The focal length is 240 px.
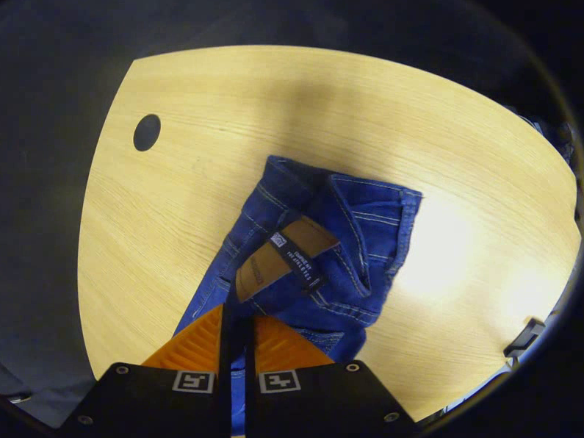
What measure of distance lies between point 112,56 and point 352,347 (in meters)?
0.549

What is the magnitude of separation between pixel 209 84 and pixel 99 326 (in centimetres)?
55.3

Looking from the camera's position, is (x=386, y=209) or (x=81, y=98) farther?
(x=81, y=98)

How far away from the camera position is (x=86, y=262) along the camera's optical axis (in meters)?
0.311

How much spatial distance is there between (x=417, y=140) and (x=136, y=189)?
32.8 cm

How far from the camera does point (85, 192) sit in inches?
11.92

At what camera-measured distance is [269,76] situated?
0.655ft

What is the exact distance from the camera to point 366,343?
7.02 inches

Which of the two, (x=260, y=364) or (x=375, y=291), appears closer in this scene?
(x=260, y=364)

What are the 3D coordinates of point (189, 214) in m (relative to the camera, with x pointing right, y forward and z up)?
(-0.108, 0.232, 0.005)

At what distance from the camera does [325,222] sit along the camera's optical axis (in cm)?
17.4

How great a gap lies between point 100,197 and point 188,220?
0.210 m

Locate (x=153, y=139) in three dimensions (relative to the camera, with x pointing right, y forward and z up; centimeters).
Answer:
(-17.2, 24.6, 11.8)

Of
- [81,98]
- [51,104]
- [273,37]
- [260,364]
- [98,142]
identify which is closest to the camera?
[260,364]

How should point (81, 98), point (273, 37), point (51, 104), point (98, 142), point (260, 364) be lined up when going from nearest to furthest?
point (260, 364), point (51, 104), point (81, 98), point (98, 142), point (273, 37)

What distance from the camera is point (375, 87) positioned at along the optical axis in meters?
0.173

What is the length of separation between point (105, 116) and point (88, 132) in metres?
0.048

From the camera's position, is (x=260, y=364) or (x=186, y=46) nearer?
(x=260, y=364)

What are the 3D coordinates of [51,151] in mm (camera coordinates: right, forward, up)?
(-351, 194, 115)

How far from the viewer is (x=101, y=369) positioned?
14.03 inches

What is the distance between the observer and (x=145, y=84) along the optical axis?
0.253 meters

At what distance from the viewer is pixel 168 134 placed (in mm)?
239

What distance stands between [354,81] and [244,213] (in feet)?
0.576
